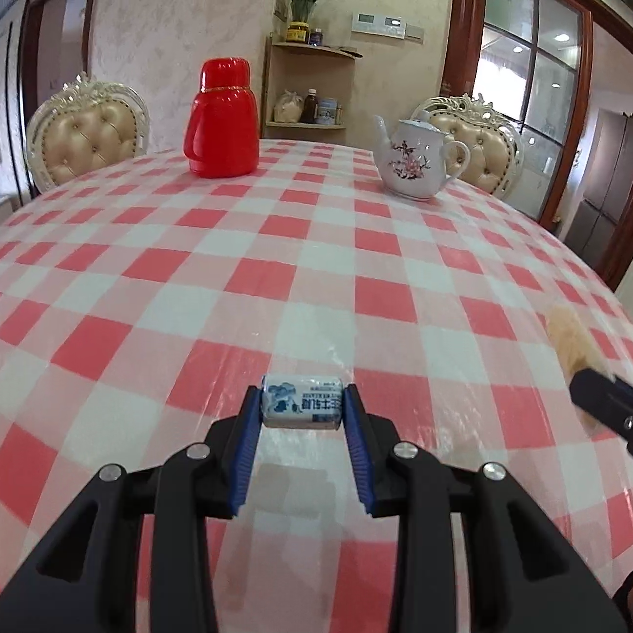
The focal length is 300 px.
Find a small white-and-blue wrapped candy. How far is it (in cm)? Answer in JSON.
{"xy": [303, 402], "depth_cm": 11.3}
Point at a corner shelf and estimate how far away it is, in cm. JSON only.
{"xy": [305, 88], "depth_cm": 100.9}
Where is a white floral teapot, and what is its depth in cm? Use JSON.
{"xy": [416, 158], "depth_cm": 42.5}
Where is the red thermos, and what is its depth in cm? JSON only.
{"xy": [225, 120], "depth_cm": 41.4}
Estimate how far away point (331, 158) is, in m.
0.658
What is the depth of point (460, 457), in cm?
15.1
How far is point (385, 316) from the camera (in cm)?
24.0
